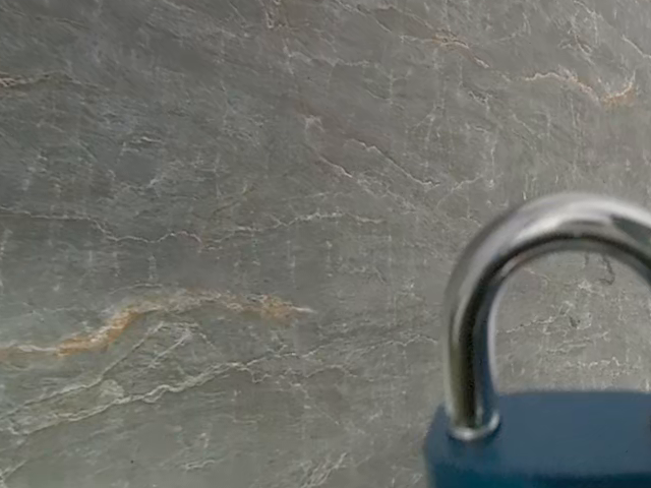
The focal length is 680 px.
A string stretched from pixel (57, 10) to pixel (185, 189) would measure 9.2 cm.
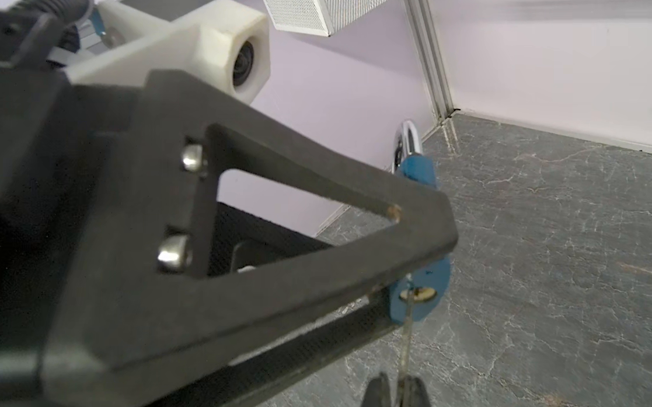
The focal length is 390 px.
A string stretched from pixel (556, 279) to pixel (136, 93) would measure 46.0 cm.
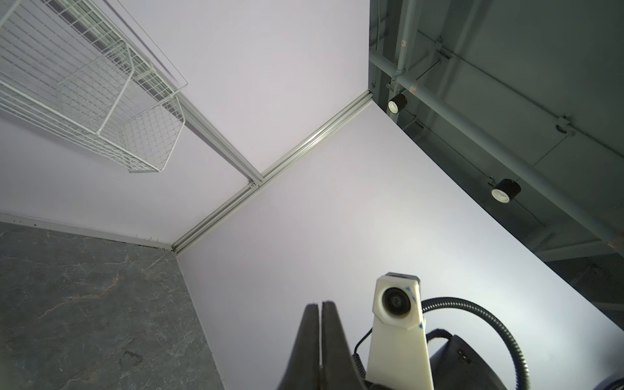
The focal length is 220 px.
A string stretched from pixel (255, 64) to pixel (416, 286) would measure 54.3 cm.
